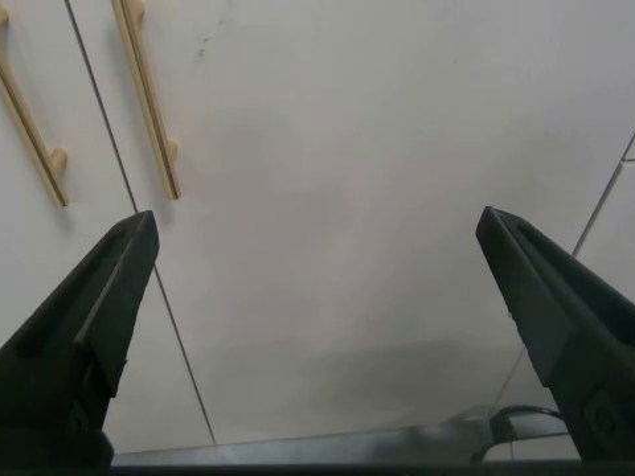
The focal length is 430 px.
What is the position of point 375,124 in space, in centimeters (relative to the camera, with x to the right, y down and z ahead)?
(4.0, -8.2, 31.3)

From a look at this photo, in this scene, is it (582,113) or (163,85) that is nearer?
(163,85)

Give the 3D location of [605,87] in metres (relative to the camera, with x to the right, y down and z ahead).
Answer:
(0.207, -0.109, 0.322)

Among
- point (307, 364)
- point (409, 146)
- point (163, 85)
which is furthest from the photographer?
point (307, 364)

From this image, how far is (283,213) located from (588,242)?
0.30 metres

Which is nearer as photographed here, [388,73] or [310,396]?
[388,73]

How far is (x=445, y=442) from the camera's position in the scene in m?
0.73

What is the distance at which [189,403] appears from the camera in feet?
1.75

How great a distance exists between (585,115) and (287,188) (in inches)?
9.13

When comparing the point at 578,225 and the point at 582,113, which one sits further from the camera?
the point at 578,225

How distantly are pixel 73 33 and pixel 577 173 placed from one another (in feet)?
1.28

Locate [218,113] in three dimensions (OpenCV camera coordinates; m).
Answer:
(-0.068, -0.085, 0.289)

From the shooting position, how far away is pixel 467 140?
334mm

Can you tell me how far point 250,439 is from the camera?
0.62m

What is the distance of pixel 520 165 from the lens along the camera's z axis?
0.36 metres

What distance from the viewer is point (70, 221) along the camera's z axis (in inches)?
12.89

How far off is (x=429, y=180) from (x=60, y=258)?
1.039 feet

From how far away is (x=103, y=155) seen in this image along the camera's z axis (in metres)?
0.30

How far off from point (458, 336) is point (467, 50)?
0.33 m

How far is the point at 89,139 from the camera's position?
28.7cm

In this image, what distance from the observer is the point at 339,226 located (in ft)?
1.22

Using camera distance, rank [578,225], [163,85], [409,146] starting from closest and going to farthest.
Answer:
[163,85] → [409,146] → [578,225]

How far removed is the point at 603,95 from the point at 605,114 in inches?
0.66
